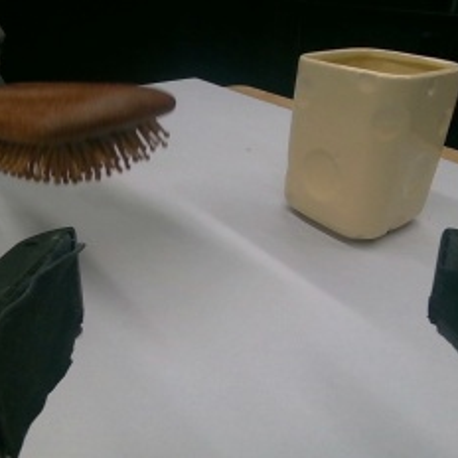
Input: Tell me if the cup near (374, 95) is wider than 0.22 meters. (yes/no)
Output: no
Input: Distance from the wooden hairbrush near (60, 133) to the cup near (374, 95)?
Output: That's roughly 0.164 meters.
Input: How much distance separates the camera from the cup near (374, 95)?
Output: Looks like 0.235 meters.
